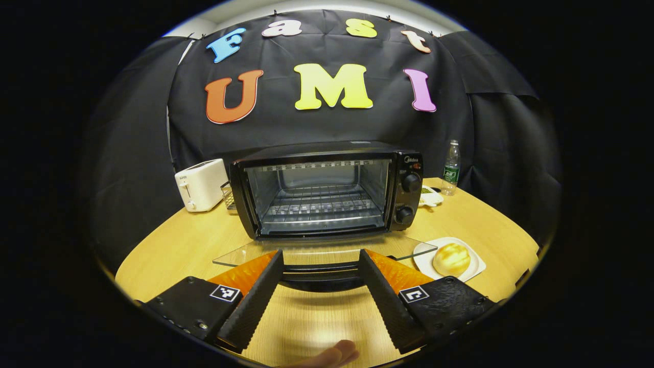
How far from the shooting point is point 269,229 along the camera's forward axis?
295 millimetres

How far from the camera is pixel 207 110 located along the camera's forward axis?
1.675 ft

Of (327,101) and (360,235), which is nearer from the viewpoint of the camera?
(360,235)

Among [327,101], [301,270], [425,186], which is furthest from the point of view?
[327,101]

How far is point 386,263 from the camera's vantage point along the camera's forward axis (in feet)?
0.366

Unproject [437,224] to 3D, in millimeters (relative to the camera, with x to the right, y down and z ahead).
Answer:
(270, 100, 314)

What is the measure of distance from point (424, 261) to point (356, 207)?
19.4 centimetres

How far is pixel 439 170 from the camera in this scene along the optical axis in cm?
69.8

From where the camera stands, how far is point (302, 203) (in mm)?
381

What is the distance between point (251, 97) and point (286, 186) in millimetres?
471

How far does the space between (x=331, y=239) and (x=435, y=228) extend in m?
0.241

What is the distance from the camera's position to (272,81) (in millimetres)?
522

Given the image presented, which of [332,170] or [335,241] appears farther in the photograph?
[332,170]

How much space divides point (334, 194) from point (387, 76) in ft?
2.152

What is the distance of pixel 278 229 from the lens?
296 mm

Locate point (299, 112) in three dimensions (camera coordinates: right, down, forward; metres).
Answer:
(-0.099, -0.335, 0.575)

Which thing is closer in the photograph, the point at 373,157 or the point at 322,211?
the point at 373,157

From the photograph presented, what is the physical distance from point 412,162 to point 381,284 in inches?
8.42

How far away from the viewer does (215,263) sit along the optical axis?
231 millimetres

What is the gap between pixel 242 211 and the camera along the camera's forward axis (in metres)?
0.254

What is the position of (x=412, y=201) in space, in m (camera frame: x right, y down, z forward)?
(0.155, 0.029, 0.259)

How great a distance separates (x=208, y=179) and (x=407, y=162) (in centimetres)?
53.3

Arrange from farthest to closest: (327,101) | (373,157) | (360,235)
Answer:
1. (327,101)
2. (360,235)
3. (373,157)
